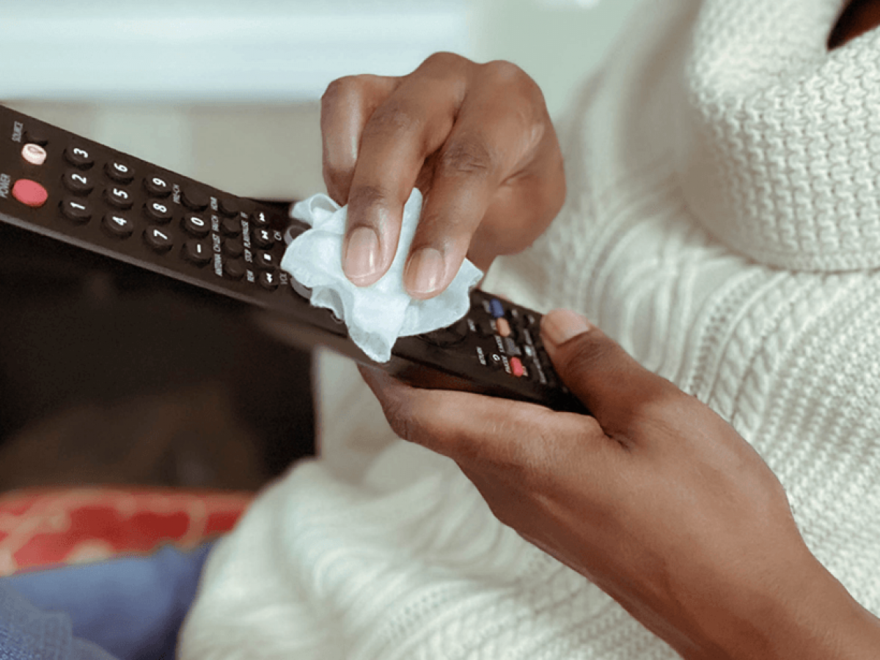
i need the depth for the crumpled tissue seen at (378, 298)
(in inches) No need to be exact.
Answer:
Its depth is about 12 in.
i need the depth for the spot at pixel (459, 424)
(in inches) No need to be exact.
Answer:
Its depth is about 13 in.
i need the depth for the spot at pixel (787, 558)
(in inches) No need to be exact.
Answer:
Its depth is about 12 in.
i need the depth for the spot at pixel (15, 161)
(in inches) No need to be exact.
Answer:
Its depth is about 12 in.
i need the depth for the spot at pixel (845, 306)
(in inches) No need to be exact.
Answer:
Its depth is about 14 in.
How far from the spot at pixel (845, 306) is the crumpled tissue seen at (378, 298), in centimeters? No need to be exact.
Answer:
Roughly 15 cm in a straight line.
